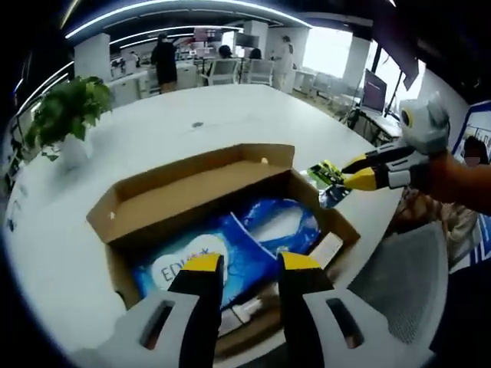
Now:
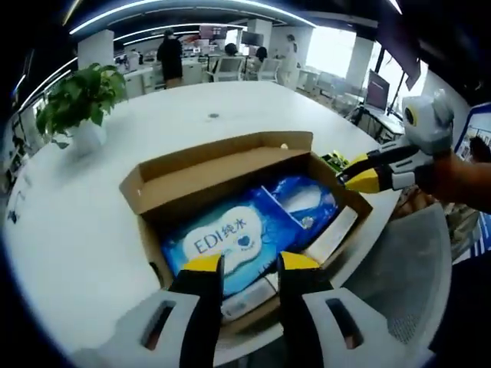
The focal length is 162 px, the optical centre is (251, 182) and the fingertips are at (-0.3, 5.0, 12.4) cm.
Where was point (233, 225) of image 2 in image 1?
[198, 255]
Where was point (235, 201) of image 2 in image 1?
[202, 229]
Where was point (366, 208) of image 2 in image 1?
[352, 235]
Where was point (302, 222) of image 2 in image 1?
[275, 252]
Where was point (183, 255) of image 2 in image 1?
[152, 281]
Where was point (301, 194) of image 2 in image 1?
[279, 217]
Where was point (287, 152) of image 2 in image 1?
[266, 169]
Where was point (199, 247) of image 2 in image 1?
[165, 274]
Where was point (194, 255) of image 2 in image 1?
[161, 282]
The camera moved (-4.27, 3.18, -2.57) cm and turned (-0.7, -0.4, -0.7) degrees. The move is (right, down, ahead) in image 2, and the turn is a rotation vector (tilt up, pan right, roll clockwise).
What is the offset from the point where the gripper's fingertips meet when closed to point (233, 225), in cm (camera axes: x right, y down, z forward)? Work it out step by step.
Same point in image 1: (198, 255)
Lens distortion: too large to triangulate
Depth by eye: about 20.9 cm
Right of the camera: about -2.4 cm
Down from the camera: about 5.7 cm
From the fingertips = (right, down, depth) - fingertips = (-2.4, 5.7, 20.9) - (-0.3, 5.0, 12.4) = (-2.1, 0.7, 8.5) cm
Between the fingers? no
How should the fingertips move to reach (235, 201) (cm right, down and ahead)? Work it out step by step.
Same point in image 1: (202, 229)
Lens distortion: too large to triangulate
Depth by eye: about 23.3 cm
Right of the camera = (x - centre x) * depth / focal length = (235 - 251) * 23.3 / 162 = -2.3 cm
Down from the camera = (y - centre y) * depth / focal length = (201 - 182) * 23.3 / 162 = 2.7 cm
From the fingertips = (right, down, depth) - fingertips = (-2.3, 2.7, 23.3) - (-0.3, 5.0, 12.4) = (-2.0, -2.3, 10.9) cm
Between the fingers? no
